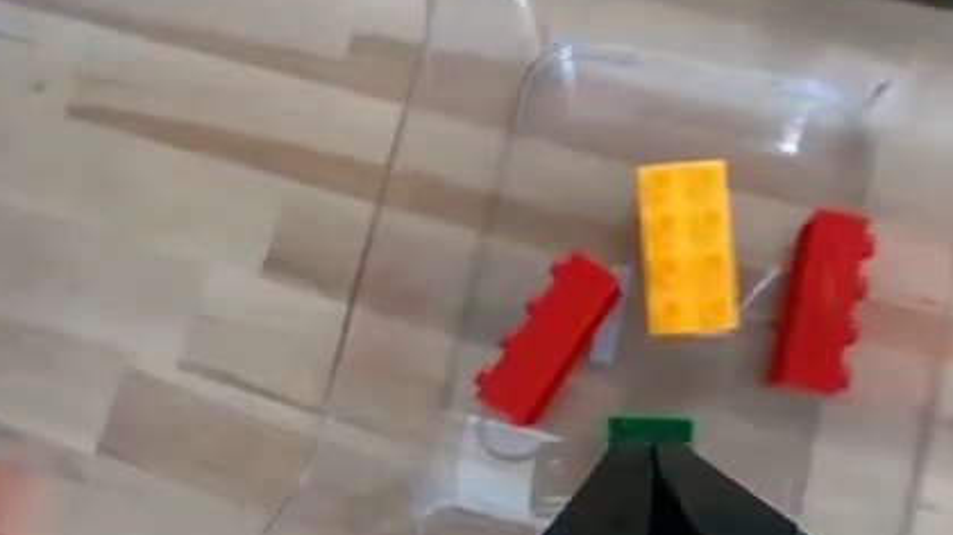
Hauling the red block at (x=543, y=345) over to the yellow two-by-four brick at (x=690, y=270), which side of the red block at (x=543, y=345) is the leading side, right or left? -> Right
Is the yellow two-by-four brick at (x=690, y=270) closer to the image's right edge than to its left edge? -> Yes
